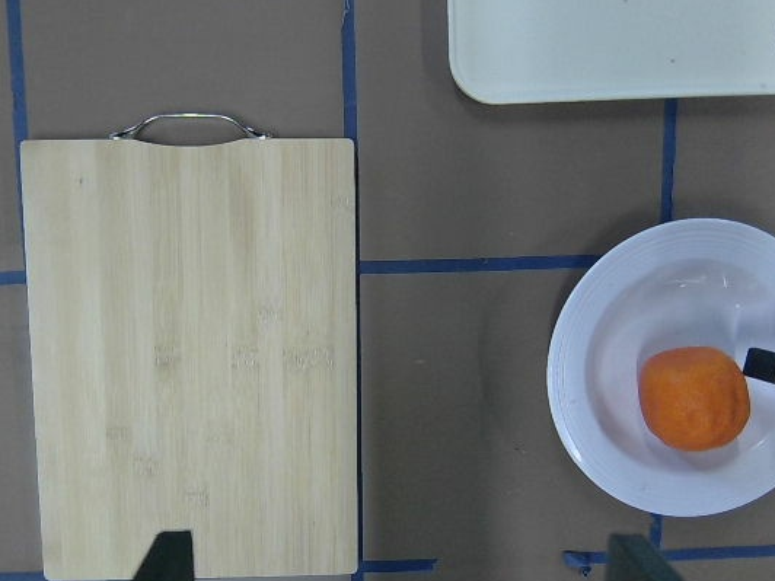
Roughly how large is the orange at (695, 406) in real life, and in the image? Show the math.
Real span ≈ 7.4 cm
Opposite edges: (685, 346), (702, 448)
Span in pixels = √((702 − 685)² + (448 − 346)²) = 103 px
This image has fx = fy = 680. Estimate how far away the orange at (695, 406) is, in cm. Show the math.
Depth = focal length × real span / span in pixels = 680 × 7.4 / 103 = 48.9 cm
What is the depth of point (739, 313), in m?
0.519
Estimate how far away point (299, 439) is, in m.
0.522
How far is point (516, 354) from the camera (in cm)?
53.0
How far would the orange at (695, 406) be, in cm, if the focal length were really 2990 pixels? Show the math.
Depth = focal length × real span / span in pixels = 2990 × 7.4 / 103 = 214.8 cm
